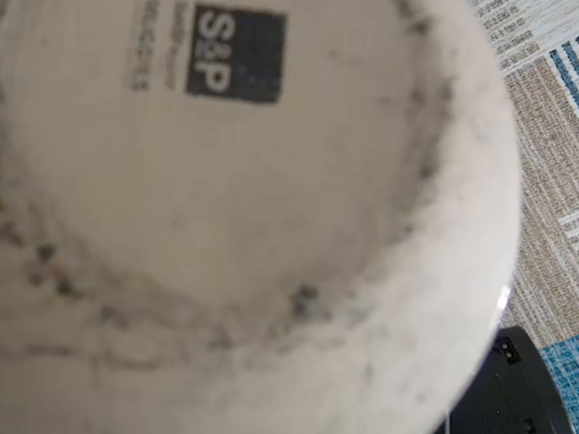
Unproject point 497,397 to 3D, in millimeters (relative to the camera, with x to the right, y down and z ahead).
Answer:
(81, 67, 227)

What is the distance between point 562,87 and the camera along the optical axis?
594 mm

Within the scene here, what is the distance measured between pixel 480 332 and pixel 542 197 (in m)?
0.61

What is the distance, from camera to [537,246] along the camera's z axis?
63.1 centimetres

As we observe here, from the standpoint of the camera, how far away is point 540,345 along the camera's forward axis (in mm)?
652

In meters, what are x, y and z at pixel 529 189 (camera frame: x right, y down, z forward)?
(0.263, -0.032, 0.620)

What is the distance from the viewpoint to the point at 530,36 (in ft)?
1.93

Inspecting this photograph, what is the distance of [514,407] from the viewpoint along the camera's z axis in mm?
225

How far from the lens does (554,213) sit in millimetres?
621

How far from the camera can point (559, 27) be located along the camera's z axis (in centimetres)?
58.3

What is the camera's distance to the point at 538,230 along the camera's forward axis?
627 mm

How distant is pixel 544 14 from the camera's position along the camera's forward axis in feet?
1.91

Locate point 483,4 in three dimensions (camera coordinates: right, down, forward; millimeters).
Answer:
(212, -224, 591)
